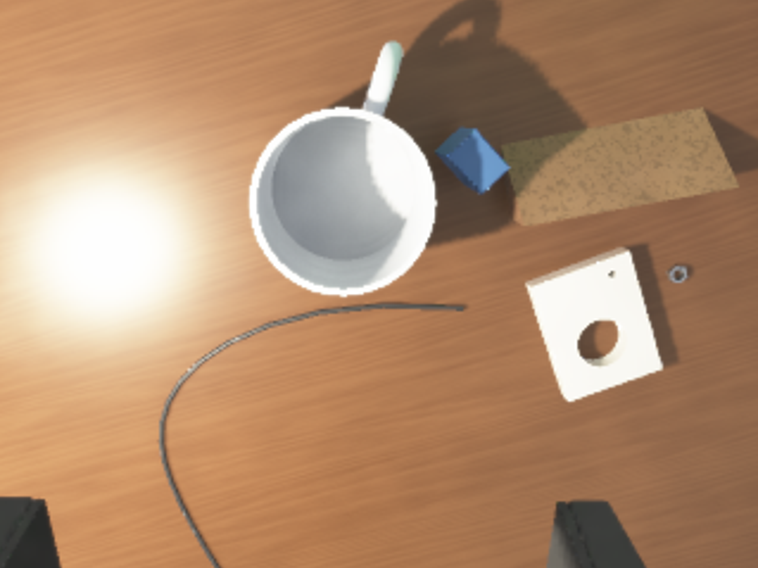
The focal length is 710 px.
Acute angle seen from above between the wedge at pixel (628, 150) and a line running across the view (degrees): 10
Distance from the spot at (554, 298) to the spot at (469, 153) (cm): 11.3
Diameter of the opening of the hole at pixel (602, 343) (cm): 3.0
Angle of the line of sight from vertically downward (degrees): 13
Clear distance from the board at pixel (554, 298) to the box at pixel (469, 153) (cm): 7.1
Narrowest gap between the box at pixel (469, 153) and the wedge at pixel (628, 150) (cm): 0.7
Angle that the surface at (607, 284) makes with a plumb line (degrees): 87
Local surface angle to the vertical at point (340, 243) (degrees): 90
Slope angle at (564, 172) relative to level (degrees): 41
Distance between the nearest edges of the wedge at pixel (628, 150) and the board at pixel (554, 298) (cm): 3.0
